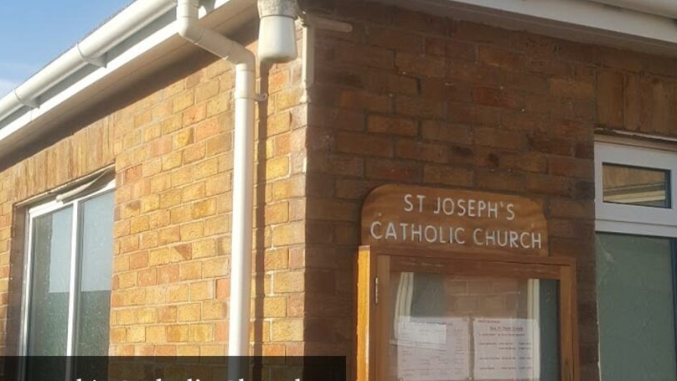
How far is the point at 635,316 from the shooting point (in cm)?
513

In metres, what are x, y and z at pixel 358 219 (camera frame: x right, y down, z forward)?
(0.07, 0.11, 4.29)

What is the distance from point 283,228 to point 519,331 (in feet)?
3.45

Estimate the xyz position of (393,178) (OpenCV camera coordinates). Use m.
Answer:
(0.21, -0.05, 4.41)

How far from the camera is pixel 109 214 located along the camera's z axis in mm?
6182

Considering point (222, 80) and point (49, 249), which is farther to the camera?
point (49, 249)

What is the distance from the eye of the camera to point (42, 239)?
7219 millimetres

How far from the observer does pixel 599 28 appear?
15.6 ft

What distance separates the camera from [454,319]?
4.40m

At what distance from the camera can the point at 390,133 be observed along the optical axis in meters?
4.43

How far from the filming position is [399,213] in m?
4.35

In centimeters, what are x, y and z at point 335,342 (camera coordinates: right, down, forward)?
(-1, 56, 420)

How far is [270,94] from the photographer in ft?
15.0

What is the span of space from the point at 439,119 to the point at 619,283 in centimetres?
125

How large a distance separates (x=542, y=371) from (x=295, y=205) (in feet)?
4.08

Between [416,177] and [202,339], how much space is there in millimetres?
1179

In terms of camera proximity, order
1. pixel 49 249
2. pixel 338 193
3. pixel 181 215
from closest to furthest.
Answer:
1. pixel 338 193
2. pixel 181 215
3. pixel 49 249

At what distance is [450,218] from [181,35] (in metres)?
1.31

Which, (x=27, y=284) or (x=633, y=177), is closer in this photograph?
(x=633, y=177)

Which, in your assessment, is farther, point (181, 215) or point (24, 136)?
point (24, 136)

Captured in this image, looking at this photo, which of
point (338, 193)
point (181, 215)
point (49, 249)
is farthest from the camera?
point (49, 249)

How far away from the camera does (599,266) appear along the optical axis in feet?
16.6

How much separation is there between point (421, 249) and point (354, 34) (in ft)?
2.90
